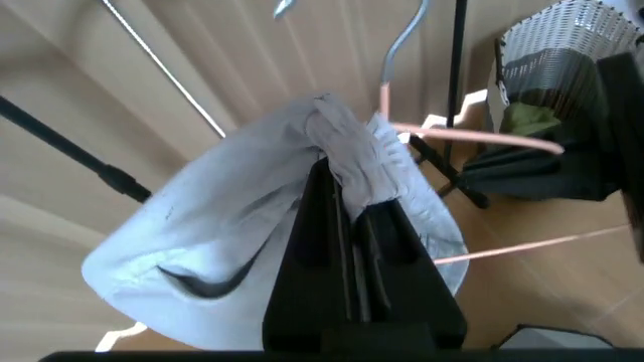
foreground pick, point (352, 42) vs point (568, 54): Point (352, 42).
depth of point (24, 173): 65 cm.
depth at point (406, 84): 110 cm.
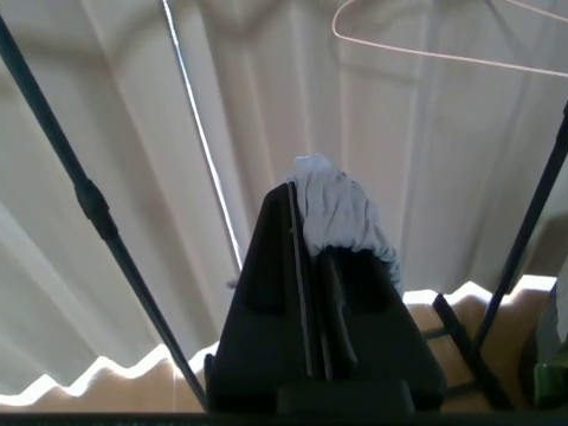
foreground pick, point (59, 133) vs point (233, 169): Point (59, 133).
depth of point (557, 362): 69 cm.
depth at point (4, 395): 120 cm.
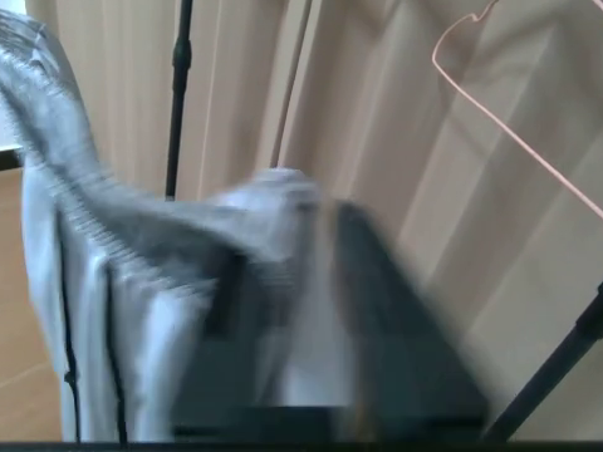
foreground pick, point (319, 138) vs point (560, 141): Point (560, 141).
depth of point (537, 330): 66 cm.
depth at point (302, 65): 73 cm.
